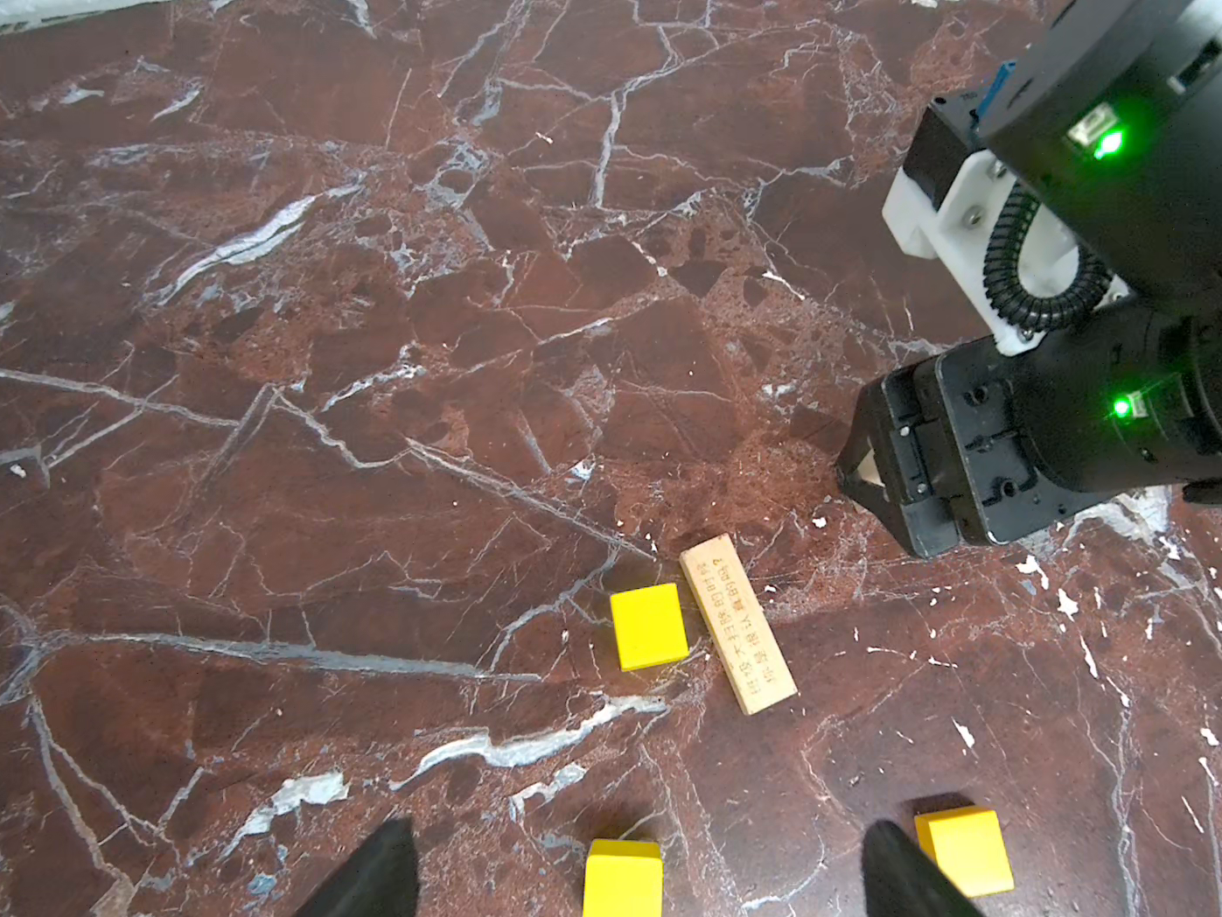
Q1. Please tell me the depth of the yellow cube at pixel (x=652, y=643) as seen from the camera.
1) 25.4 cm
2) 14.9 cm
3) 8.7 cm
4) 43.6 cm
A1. 1

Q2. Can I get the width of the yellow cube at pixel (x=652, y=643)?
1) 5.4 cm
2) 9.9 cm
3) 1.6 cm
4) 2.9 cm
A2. 4

